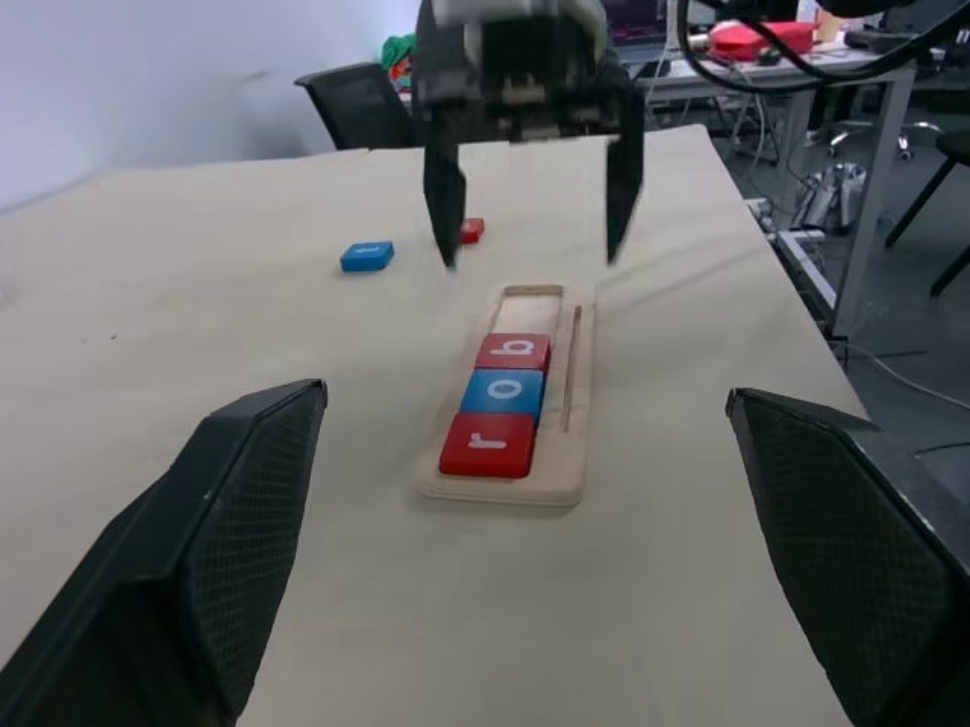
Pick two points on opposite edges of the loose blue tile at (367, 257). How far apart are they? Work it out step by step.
Real size ≈ 3.7 cm
Edges: (340, 259), (391, 256)
Size in pixels = √((391 − 340)² + (259 − 256)²) = 51 px
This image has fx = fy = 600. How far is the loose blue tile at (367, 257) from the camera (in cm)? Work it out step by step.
Distance from the camera = focal length × real size ÷ size in pixels = 600 × 3.7 ÷ 51 = 43.5 cm
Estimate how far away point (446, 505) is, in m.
0.22
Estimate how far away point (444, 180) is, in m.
0.27
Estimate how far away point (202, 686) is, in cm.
6.3
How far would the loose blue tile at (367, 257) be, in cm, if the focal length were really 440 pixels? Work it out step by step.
Distance from the camera = focal length × real size ÷ size in pixels = 440 × 3.7 ÷ 51 = 31.9 cm
